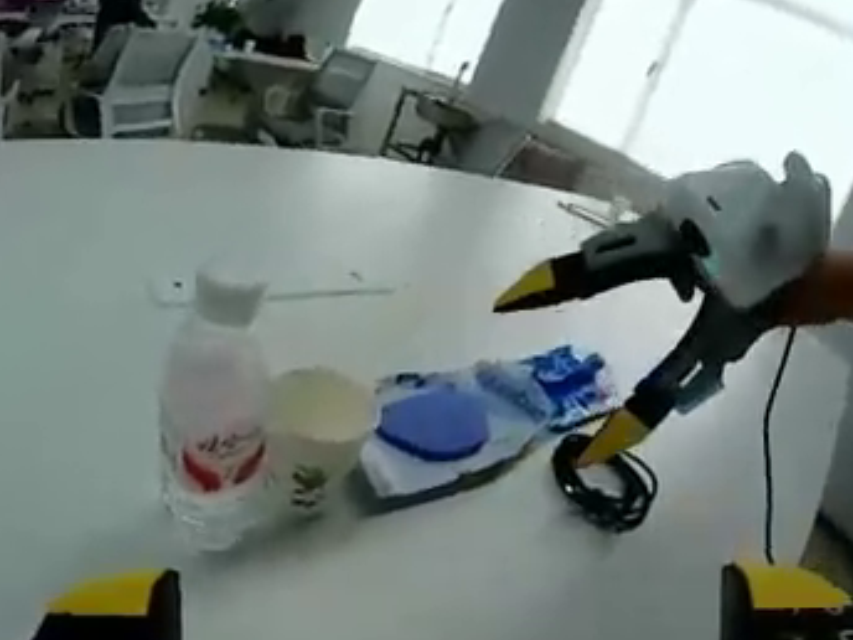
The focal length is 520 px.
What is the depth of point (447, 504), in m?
0.383
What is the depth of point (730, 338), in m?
0.259
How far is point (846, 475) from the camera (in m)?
1.770
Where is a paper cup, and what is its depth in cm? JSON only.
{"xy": [323, 413], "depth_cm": 30.1}
